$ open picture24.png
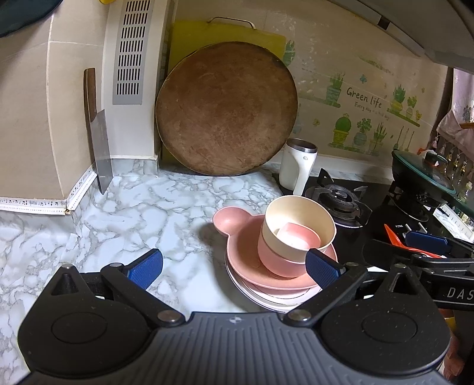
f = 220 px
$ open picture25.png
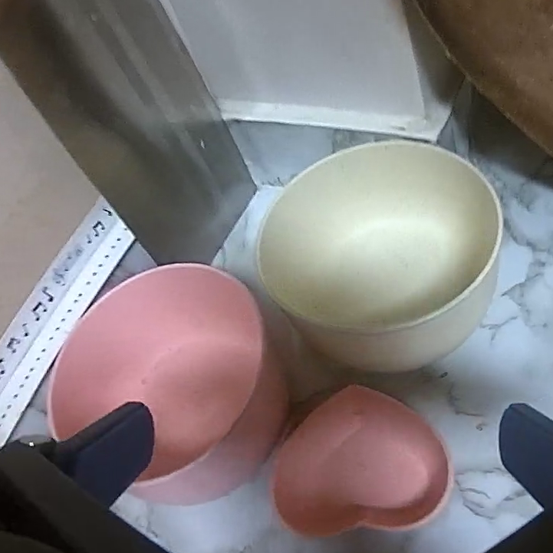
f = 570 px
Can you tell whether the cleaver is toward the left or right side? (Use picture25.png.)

left

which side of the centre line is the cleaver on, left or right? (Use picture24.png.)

left

